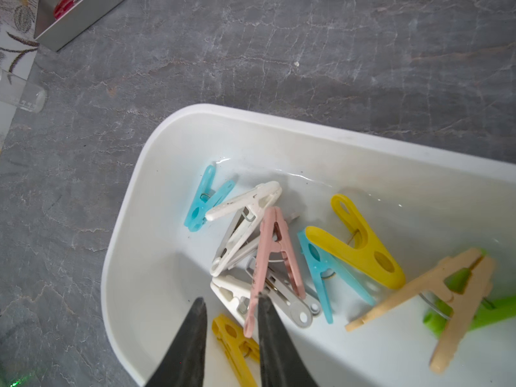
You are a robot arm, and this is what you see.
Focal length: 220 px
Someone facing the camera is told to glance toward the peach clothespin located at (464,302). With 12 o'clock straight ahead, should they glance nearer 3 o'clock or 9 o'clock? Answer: 9 o'clock
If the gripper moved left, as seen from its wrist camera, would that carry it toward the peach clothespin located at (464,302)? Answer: no
